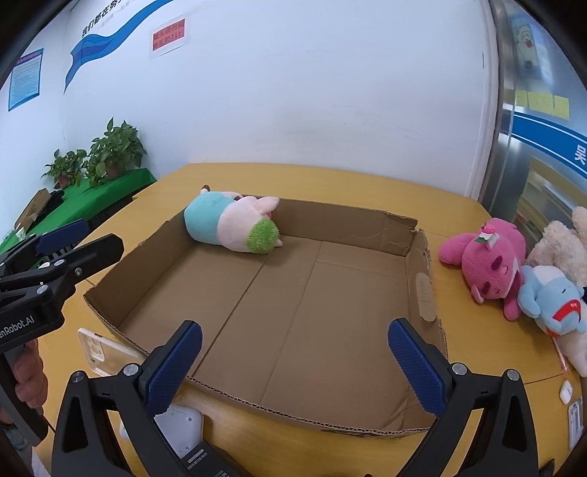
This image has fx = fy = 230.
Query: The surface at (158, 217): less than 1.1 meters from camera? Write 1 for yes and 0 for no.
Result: 1
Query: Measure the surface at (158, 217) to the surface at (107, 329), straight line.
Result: 0.382 meters
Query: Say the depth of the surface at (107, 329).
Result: 0.269 meters
